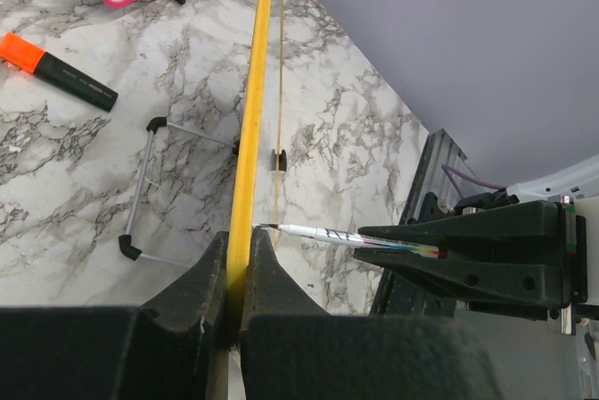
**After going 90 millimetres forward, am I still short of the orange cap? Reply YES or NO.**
YES.

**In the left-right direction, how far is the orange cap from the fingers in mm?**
left by 203

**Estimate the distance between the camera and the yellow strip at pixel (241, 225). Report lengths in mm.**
118

